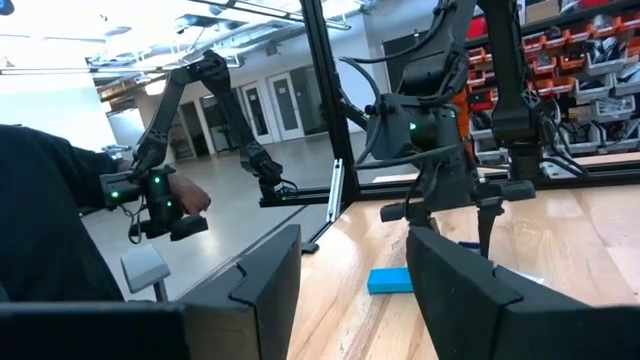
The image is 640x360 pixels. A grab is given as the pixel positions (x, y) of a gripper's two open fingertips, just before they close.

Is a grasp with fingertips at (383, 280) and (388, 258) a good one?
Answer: No

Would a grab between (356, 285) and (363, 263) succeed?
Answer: No

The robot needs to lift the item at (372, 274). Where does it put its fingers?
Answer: [[357, 289], [418, 282]]

